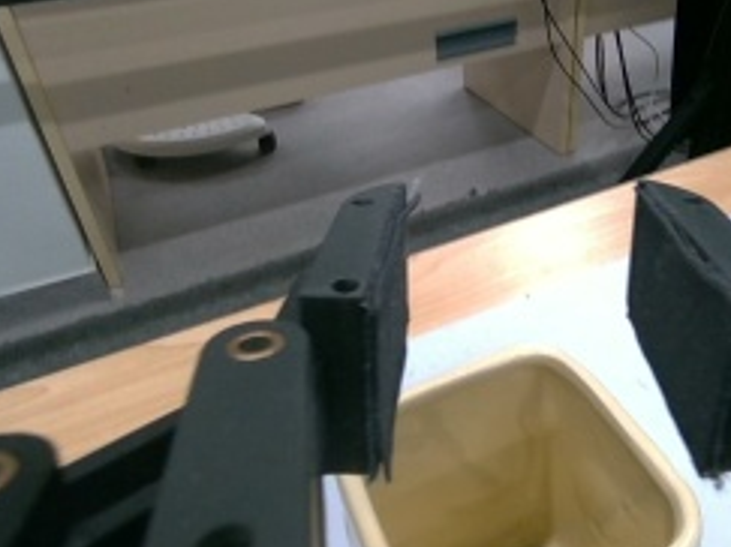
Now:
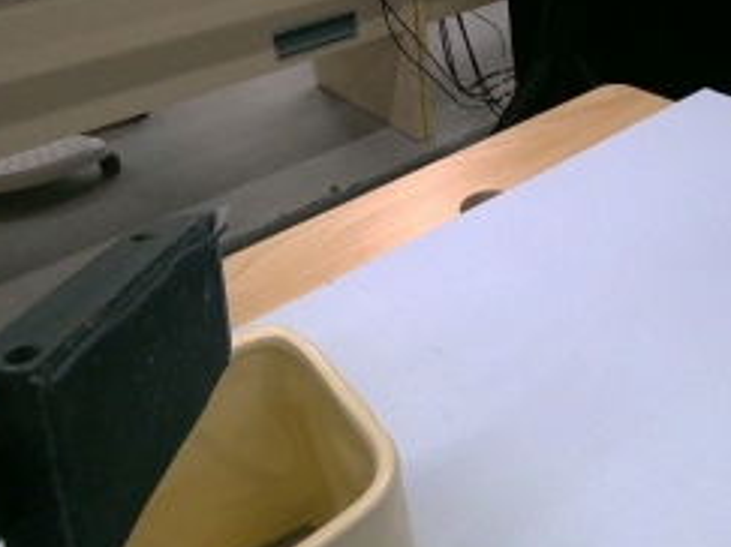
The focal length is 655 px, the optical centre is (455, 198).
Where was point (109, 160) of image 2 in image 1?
[267, 139]
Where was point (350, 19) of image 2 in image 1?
[511, 27]
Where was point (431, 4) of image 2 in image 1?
[593, 19]
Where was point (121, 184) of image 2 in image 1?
[274, 162]
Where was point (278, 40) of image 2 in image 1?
[440, 42]
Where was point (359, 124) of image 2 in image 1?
[501, 131]
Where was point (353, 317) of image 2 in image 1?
[551, 334]
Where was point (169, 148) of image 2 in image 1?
[321, 134]
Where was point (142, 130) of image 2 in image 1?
[296, 115]
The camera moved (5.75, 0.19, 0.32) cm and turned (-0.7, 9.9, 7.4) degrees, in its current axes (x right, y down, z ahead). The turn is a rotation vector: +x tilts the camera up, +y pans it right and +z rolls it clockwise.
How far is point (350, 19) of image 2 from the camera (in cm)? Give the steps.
Same point in image 1: (511, 27)
Lens distortion: small
Without the rotation = (511, 27) rotated by (0.7, -9.9, -7.4) degrees = (375, 19)
Parallax in x = 375 − 350 = 25 px
Pixels from centre = 375 − 455 = -80 px
Depth = (focal length × move right − pixels from centre × move ahead) / parallax = (655 × 5.75 − (-80) × 0.32) / 25 = (3766.25 − (-25.6)) / 25 = 3791.85 / 25 = 151.7 cm
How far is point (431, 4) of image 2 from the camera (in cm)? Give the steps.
Same point in image 1: (593, 19)
Lens distortion: small
Without the rotation = (593, 19) rotated by (0.7, -9.9, -7.4) degrees = (454, 5)
Parallax in x = 454 − 431 = 23 px
Pixels from centre = 454 − 455 = -1 px
Depth = (focal length × move right − pixels from centre × move ahead) / parallax = (655 × 5.75 − (-1) × 0.32) / 23 = (3766.25 − (-0.32)) / 23 = 3766.57 / 23 = 163.8 cm
